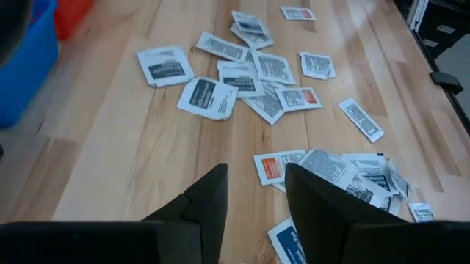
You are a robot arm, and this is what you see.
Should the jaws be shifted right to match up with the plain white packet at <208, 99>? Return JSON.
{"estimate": false}

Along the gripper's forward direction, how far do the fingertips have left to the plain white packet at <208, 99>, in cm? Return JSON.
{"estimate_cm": 16.1}

